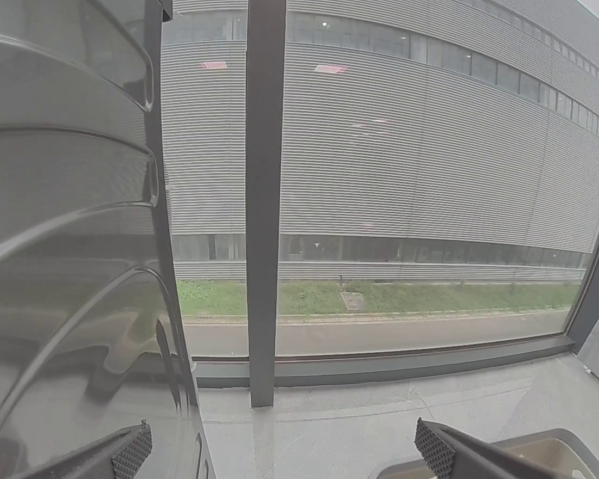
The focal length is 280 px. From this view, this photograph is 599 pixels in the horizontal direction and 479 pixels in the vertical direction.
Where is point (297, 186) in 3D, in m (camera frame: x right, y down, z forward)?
(-0.004, -0.132, 0.711)

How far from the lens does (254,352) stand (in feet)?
2.122

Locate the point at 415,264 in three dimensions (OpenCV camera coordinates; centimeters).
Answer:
(35.0, 6.7, 82.2)

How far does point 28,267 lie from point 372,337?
3.034 feet

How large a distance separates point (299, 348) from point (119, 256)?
0.769 metres

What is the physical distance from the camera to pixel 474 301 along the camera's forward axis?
904 millimetres

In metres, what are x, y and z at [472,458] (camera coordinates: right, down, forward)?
(0.051, 0.059, 0.059)

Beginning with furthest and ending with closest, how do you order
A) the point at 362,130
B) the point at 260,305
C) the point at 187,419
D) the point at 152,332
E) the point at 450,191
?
1. the point at 450,191
2. the point at 362,130
3. the point at 260,305
4. the point at 187,419
5. the point at 152,332

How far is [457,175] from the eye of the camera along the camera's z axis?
2.489 ft

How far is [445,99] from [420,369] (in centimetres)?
82.1

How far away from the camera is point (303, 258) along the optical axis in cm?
76.8

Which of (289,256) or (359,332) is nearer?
(289,256)

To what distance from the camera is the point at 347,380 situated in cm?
81.4

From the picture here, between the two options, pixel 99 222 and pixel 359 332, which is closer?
pixel 99 222

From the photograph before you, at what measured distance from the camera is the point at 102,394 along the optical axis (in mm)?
130

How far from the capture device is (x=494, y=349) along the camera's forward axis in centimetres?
95.0

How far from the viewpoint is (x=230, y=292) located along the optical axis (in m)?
0.739

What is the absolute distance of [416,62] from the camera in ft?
2.148

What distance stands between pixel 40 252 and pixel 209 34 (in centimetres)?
65.3

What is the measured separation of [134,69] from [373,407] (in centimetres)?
89.8

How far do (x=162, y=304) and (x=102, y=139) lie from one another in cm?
16.3

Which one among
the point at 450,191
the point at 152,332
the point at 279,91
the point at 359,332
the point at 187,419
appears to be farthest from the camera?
the point at 359,332
